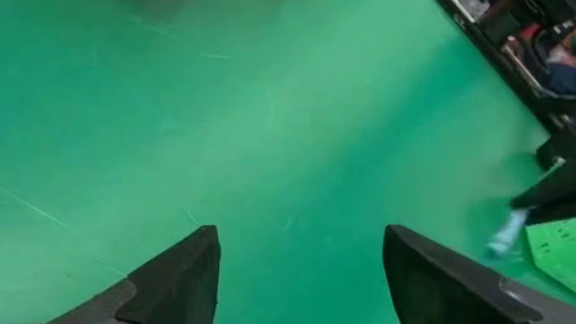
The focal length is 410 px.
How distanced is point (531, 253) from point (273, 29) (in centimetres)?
32.8

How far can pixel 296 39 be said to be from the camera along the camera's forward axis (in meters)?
0.336

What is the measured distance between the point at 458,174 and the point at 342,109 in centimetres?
15.2

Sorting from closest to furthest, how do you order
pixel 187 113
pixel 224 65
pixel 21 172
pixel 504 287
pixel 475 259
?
pixel 504 287
pixel 21 172
pixel 187 113
pixel 224 65
pixel 475 259

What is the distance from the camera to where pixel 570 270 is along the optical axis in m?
0.365

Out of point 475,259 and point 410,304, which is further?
point 475,259

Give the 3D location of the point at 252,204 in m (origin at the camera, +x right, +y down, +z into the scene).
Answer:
(-0.019, 0.023, 0.217)

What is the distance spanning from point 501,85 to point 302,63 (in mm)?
466

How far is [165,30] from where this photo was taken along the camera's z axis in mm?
244

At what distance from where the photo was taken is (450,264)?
3.16 inches

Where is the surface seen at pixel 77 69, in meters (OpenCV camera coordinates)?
(-0.102, -0.045, 0.191)

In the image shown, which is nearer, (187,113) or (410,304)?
(410,304)

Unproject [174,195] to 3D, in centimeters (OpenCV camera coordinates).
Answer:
(-5.4, 1.6, 18.9)

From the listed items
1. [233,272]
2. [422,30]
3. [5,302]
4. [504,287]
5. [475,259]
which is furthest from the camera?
[422,30]

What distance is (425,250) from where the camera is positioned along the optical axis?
0.289 feet

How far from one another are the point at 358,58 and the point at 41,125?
0.965ft

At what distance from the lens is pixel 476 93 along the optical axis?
55.9 centimetres

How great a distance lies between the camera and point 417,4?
599mm

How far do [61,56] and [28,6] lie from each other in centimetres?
3.1

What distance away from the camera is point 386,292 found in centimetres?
24.8

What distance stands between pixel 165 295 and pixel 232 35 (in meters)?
0.245

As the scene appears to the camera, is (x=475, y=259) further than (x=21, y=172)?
Yes

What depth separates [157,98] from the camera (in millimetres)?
213
